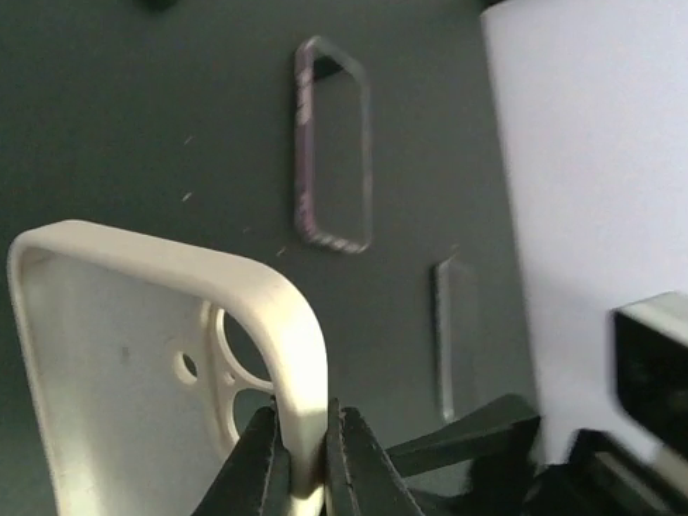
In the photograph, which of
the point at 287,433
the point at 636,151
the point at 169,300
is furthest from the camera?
the point at 636,151

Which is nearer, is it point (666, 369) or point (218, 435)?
point (218, 435)

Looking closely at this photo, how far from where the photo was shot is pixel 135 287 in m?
0.104

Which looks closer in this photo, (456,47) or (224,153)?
(224,153)

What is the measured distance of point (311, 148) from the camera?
380mm

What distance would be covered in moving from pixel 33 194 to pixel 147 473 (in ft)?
0.501

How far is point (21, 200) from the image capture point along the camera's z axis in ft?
0.710

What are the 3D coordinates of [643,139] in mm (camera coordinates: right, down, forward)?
(393, -156, 749)

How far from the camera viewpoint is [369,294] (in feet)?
1.407

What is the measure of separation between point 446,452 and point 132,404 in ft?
0.433

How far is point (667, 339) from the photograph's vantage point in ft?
0.559

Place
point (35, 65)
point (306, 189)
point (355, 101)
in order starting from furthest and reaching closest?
point (355, 101), point (306, 189), point (35, 65)

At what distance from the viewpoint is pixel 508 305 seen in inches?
27.03

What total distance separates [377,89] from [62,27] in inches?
11.79

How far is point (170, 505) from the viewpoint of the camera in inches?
4.61

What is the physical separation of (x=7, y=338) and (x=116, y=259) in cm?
14.6

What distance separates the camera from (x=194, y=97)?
30.6 cm

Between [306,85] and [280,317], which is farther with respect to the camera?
[306,85]

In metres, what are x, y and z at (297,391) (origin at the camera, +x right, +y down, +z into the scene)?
(-0.007, 0.019, 0.081)

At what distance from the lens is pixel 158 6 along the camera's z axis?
0.958 feet

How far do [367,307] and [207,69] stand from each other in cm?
20.7

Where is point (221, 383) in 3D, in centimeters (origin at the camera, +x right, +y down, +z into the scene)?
(-2.3, 2.4, 10.4)

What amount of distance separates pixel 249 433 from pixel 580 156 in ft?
2.652
